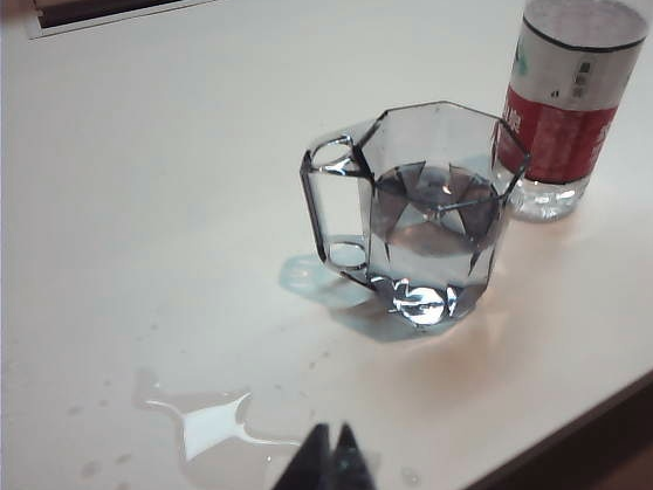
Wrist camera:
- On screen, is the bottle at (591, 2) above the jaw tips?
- yes
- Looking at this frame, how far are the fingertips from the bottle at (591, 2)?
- 252 mm
